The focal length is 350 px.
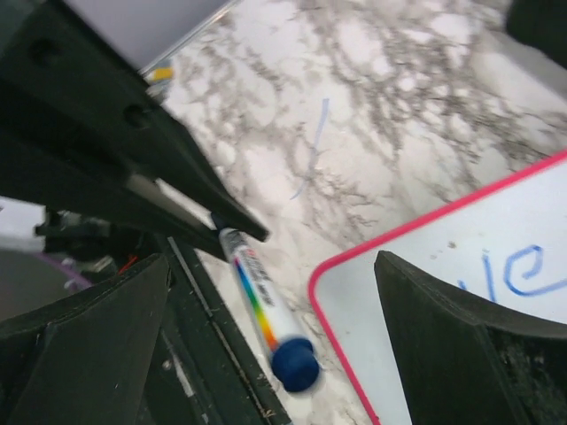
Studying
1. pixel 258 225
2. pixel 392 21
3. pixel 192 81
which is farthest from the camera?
pixel 192 81

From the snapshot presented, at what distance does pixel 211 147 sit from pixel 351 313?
339 mm

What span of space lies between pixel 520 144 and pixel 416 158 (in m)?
0.116

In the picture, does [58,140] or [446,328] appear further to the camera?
[58,140]

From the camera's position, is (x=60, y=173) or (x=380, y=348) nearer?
(x=60, y=173)

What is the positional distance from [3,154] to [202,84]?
47.5 cm

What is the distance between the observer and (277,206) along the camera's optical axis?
0.461 metres

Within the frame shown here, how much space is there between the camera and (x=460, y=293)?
97 millimetres

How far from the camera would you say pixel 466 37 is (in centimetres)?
44.7

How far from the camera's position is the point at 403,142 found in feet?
1.435

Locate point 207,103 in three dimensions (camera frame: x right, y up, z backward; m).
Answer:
(-0.119, 0.170, -0.529)

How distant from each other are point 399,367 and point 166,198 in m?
0.118

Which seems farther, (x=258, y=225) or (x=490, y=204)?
(x=490, y=204)

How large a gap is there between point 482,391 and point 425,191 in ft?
1.220

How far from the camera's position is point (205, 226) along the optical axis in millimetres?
163

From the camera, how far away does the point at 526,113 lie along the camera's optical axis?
40.7 cm

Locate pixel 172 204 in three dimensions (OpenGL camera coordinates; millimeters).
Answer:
(-51, 5, -157)

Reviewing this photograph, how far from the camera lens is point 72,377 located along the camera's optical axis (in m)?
0.080

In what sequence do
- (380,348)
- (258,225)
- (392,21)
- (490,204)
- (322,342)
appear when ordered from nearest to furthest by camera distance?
(258,225) → (490,204) → (380,348) → (322,342) → (392,21)

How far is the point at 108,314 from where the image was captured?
9.5 centimetres

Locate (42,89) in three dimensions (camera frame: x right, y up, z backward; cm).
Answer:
(-7.2, 3.7, -10.2)

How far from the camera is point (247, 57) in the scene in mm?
530

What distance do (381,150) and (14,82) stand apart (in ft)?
1.314
